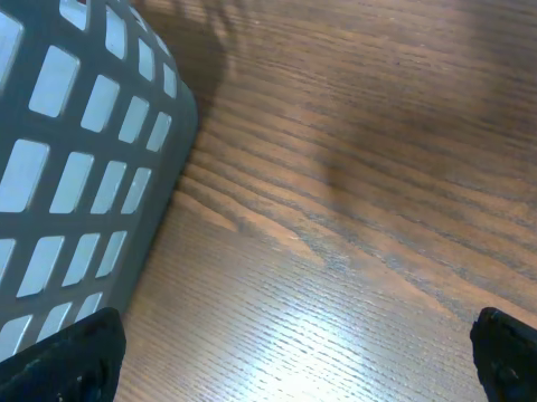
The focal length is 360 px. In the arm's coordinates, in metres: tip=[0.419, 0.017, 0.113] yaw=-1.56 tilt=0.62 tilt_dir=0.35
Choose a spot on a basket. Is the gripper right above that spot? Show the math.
Basket: at (45, 201)
Spot straight below the gripper: (338, 285)
Offset right in the image ≈ -0.092 m
Offset up in the image ≈ 0.037 m
Image right, in the arm's axes = (cos(yaw), sin(yaw)) = (cos(-1.56), sin(-1.56)) = (0.011, -1.000)
Image up, in the arm's axes = (-sin(yaw), cos(yaw)) = (1.000, 0.011)
Move = offset right × image right + offset up × image up = -0.092 × (0.011, -1.000) + 0.037 × (1.000, 0.011) = (0.036, 0.092) m
New position = tip + move = (0.419, 0.017) + (0.036, 0.092) = (0.455, 0.109) m
Length of the move = √(0.036² + 0.092²) = 0.099 m
Lined up (within 0.02 m)? 0.099 ≥ 0.02, so no
